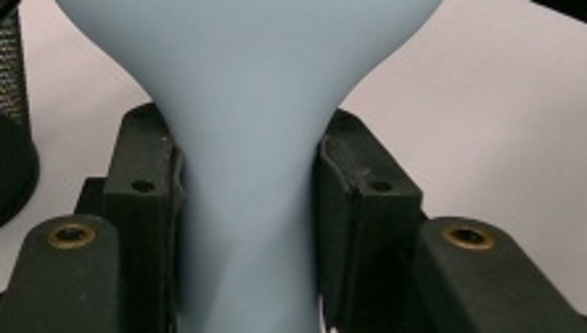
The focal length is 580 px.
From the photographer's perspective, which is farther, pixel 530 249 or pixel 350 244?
pixel 530 249

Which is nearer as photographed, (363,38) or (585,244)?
(363,38)

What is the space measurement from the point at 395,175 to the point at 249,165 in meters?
0.02

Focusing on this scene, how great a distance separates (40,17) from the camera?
1.084 ft

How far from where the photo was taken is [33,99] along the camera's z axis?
0.28 m

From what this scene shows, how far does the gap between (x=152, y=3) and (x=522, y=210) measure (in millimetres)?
257

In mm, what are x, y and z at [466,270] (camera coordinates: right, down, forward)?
(20, 12, 72)

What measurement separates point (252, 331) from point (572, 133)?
31.2 cm

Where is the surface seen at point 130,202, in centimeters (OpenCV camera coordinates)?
(-2.3, 0.5, 7.7)

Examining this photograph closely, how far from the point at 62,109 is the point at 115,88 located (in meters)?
0.03

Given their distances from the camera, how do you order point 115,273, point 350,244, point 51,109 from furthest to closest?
point 51,109 → point 350,244 → point 115,273

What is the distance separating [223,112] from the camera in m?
0.09

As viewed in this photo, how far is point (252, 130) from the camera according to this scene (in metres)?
0.09

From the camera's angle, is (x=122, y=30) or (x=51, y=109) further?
(x=51, y=109)

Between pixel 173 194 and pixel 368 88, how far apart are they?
27.5cm

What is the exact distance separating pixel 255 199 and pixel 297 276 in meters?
0.01

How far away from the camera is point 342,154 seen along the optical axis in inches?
3.77

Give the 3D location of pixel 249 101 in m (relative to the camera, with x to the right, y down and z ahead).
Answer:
(-0.007, -0.011, 0.093)

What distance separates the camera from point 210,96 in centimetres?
9.3

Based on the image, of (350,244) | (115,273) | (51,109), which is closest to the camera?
(115,273)

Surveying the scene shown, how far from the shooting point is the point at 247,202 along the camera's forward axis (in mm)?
94

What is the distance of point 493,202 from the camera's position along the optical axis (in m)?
0.30

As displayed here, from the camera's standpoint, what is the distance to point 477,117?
0.35 meters
